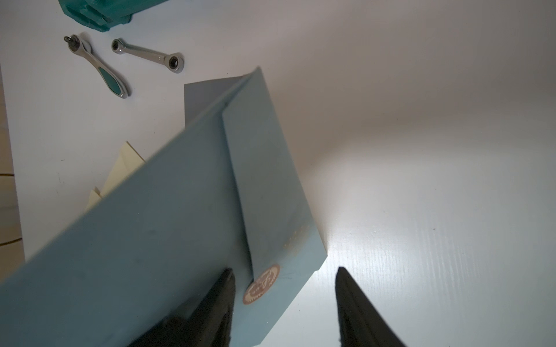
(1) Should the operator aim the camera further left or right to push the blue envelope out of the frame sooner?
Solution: right
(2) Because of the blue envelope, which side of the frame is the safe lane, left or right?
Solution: right
